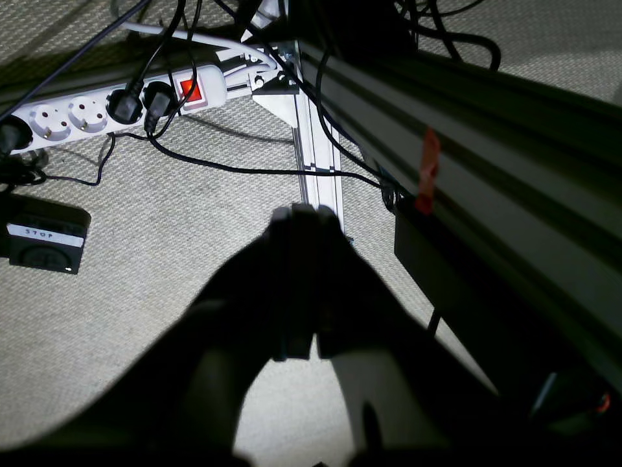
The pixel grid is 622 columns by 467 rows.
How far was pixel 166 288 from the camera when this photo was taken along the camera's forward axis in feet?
1.72

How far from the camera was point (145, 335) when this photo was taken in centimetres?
56.4

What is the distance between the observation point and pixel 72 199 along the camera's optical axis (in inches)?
17.02

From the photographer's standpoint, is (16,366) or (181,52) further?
(16,366)

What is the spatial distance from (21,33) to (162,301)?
369 mm

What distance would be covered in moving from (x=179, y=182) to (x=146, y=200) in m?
0.05

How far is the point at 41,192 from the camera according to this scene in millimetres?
428

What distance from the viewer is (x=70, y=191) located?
16.87 inches

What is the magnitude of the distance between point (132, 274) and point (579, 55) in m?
0.76

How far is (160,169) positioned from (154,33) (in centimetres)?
15.1

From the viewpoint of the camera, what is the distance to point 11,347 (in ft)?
1.79

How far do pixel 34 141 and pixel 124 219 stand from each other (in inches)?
5.41

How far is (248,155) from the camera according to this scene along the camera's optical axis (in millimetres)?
452

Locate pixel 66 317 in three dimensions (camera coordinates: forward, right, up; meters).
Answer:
(0.526, -0.379, -0.130)

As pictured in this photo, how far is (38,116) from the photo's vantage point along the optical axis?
13.50 inches

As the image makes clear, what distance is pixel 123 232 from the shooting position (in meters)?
0.47

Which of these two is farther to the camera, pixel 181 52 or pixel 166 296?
pixel 166 296

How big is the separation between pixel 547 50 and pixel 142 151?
1.992ft

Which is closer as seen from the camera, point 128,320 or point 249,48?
point 249,48

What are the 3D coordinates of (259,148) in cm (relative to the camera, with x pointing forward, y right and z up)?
(44.9, -6.6, 10.9)

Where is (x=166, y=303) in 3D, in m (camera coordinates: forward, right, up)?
(0.538, -0.226, -0.108)
